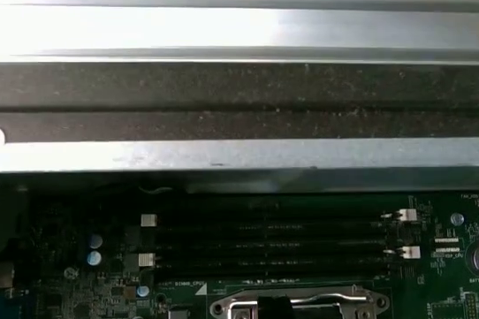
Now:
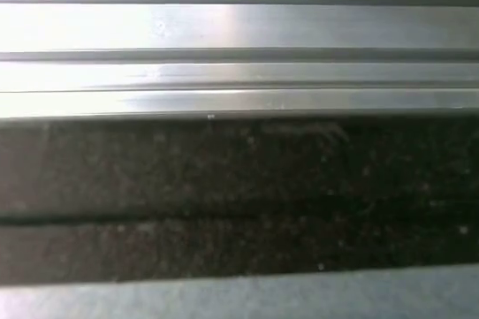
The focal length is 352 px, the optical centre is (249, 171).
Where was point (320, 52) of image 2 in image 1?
[348, 51]
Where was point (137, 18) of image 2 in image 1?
[190, 20]
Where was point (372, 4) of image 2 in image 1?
[393, 10]
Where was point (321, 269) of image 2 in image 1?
[431, 135]
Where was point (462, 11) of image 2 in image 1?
[471, 16]
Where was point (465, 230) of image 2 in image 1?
out of view
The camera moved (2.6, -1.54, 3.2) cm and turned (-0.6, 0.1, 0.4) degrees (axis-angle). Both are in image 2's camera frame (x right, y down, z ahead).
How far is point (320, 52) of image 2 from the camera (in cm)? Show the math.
In image 1: (348, 51)
Lens distortion: small
Without the rotation = (348, 51) rotated by (0.6, -0.1, -0.4) degrees = (347, 46)
Shift in x = 347 − 320 = 27 px
Pixels from centre = 347 − 249 = 98 px
Depth = (focal length × move right − pixels from centre × move ahead) ÷ shift = (352 × 2.6 − 98 × 3.2) ÷ 27 = (915.2 − 313.6) ÷ 27 = 601.6 ÷ 27 = 22.3 cm
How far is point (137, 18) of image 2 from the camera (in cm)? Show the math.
In image 1: (190, 20)
Lens distortion: small
Without the rotation = (190, 20) rotated by (0.6, -0.1, -0.4) degrees = (188, 16)
Shift in x = 188 − 137 = 51 px
Pixels from centre = 188 − 249 = -61 px
Depth = (focal length × move right − pixels from centre × move ahead) ÷ shift = (352 × 2.6 − (-61) × 3.2) ÷ 51 = (915.2 − (-195.2)) ÷ 51 = 1110.4 ÷ 51 = 21.8 cm
